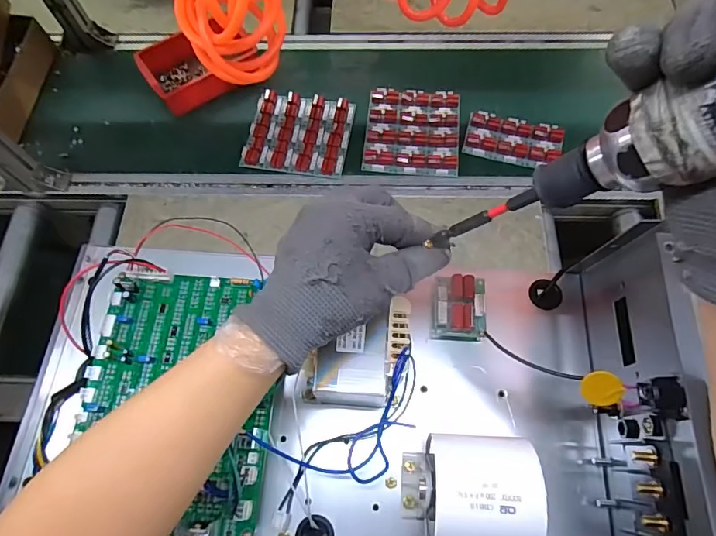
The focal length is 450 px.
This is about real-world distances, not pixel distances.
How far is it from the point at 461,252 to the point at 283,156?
1.145 feet

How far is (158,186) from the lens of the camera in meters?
0.796

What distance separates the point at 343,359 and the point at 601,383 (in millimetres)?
172

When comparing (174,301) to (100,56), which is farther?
(100,56)

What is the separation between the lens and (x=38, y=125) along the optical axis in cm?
87.0

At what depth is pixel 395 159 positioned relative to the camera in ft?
2.554

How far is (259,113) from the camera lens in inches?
32.31

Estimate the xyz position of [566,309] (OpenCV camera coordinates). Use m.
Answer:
(0.204, 0.041, 0.441)

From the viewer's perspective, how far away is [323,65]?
88.2 centimetres

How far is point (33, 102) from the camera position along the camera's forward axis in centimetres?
87.2

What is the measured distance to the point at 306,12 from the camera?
0.975 meters

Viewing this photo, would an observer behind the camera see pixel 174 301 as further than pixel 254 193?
No

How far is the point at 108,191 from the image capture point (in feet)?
2.640

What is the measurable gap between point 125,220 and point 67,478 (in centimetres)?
63.8

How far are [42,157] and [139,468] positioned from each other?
824 mm

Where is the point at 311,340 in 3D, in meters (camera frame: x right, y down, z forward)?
(-0.026, 0.041, 0.252)

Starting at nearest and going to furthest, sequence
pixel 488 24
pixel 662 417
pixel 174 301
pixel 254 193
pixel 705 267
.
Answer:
pixel 705 267 → pixel 662 417 → pixel 174 301 → pixel 254 193 → pixel 488 24

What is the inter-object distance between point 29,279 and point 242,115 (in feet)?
1.561

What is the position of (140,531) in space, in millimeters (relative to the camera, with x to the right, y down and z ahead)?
(-112, 136, 233)

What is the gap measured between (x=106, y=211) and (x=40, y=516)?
687 millimetres

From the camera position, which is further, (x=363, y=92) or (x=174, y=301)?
(x=363, y=92)

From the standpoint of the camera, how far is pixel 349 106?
2.722 feet

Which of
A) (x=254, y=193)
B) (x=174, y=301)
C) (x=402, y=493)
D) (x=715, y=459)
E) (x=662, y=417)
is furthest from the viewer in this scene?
(x=254, y=193)
